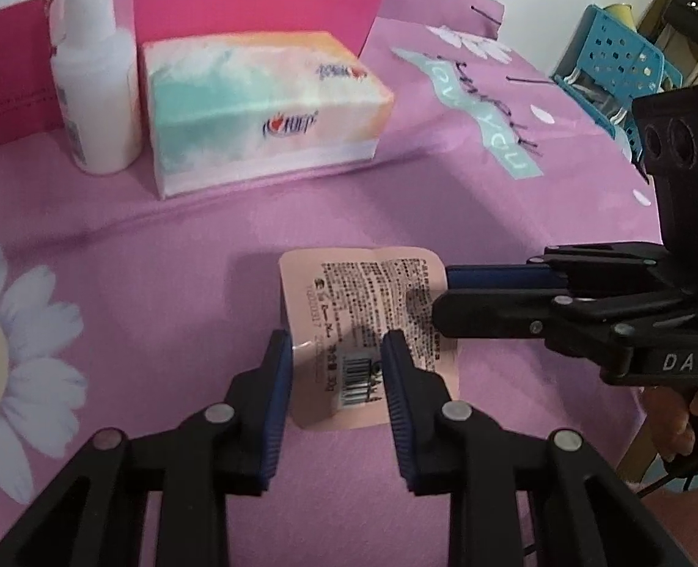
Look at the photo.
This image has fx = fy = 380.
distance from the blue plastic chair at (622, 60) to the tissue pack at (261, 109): 85 centimetres
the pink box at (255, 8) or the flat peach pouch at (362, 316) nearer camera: the flat peach pouch
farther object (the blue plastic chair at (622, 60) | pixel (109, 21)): the blue plastic chair at (622, 60)
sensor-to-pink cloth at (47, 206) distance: 15 centimetres
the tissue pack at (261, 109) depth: 15 centimetres
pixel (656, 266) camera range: 14 centimetres
